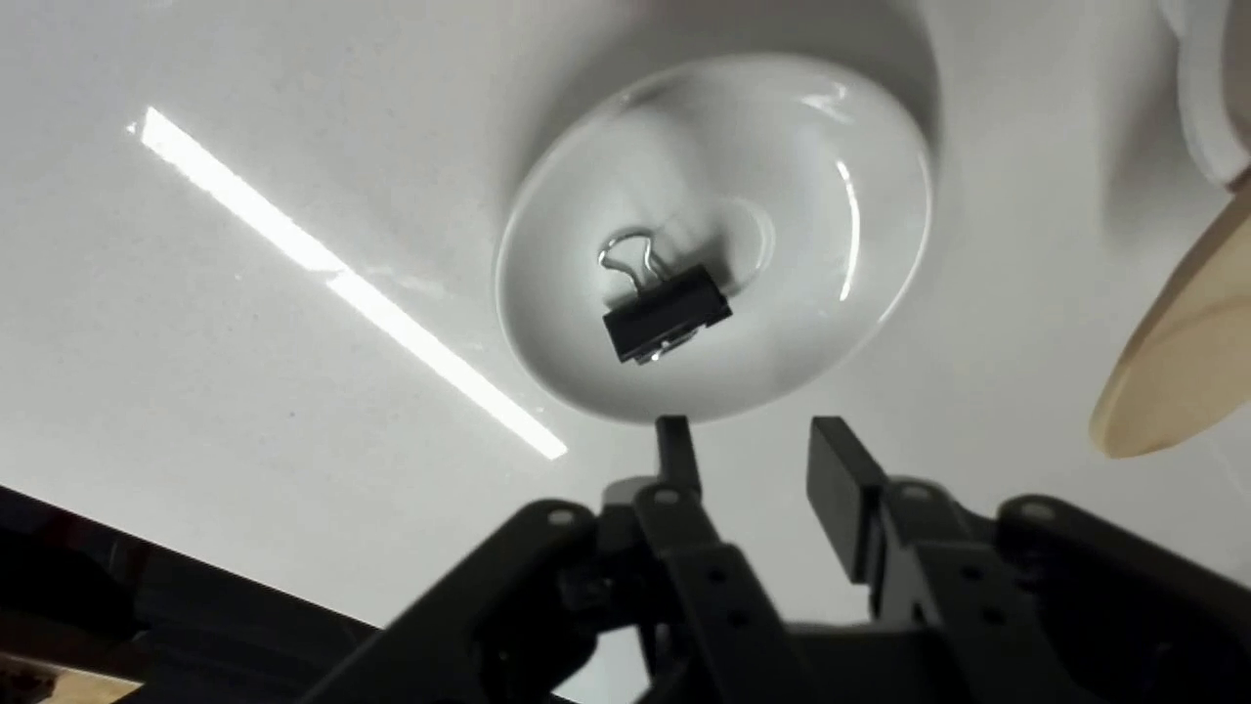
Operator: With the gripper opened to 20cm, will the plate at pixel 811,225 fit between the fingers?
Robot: yes
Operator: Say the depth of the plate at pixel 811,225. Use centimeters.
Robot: approximately 19.8cm
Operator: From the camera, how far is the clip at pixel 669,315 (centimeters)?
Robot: approximately 19.5cm
